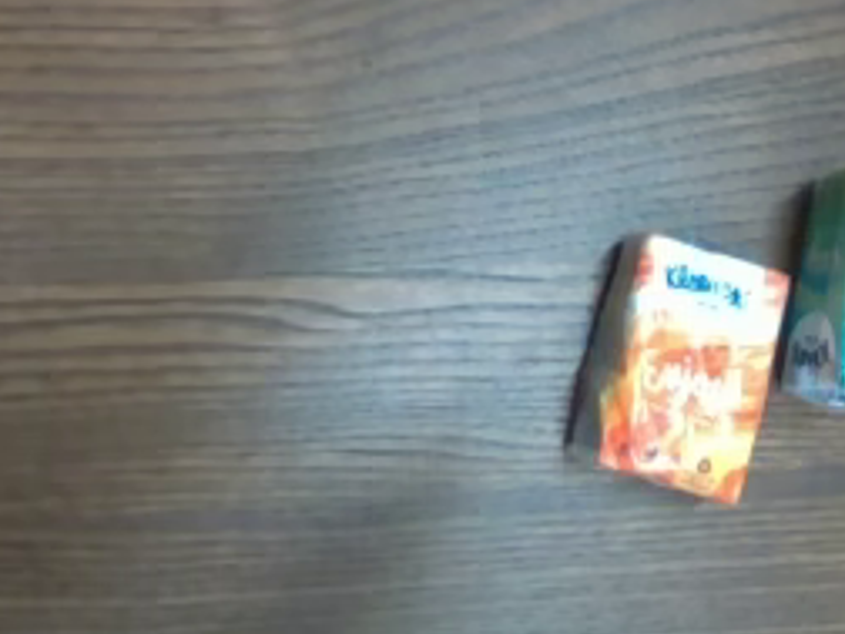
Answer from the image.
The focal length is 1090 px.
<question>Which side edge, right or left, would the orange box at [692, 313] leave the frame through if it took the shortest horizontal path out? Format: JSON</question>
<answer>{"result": "right"}</answer>
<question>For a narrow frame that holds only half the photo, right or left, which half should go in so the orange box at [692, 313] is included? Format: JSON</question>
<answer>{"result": "right"}</answer>
